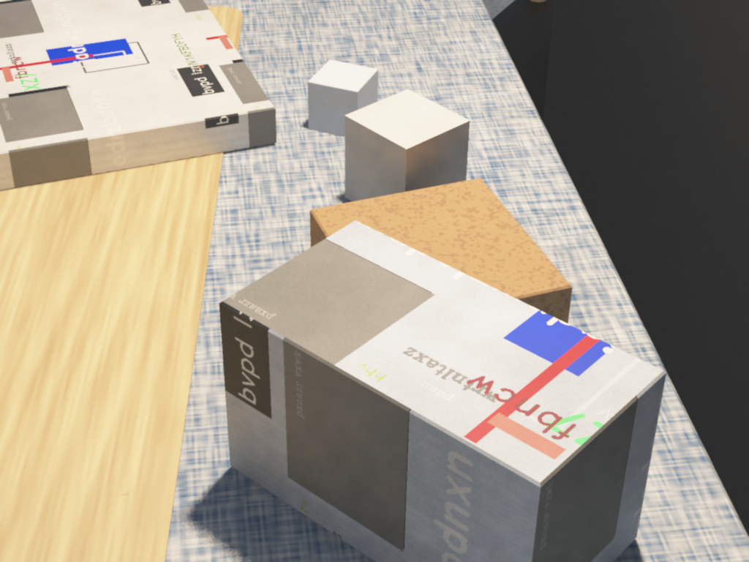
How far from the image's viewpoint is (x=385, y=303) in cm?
43.2

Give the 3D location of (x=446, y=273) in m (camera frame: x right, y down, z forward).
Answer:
(0.024, -0.003, 0.446)

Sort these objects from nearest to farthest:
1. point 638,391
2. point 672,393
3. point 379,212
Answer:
point 638,391, point 672,393, point 379,212

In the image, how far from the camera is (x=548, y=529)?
382mm

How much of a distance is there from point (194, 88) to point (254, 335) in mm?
271

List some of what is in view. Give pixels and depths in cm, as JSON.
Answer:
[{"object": "block", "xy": [403, 147], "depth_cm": 57.6}, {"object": "cube", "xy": [339, 94], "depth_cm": 65.9}]

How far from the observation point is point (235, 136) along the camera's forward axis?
65.2 centimetres

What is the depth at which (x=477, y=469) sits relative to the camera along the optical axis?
1.246ft

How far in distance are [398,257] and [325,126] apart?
9.15 inches

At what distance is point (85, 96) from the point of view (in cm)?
65.8

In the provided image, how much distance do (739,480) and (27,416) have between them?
0.503 m

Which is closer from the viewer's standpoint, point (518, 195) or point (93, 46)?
point (518, 195)

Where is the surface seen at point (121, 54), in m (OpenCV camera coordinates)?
(-0.133, -0.119, 0.697)

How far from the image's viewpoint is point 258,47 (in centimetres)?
75.5

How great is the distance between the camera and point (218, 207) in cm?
61.6

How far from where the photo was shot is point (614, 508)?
0.419m

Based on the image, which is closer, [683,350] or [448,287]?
[448,287]

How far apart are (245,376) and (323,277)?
4.2 cm
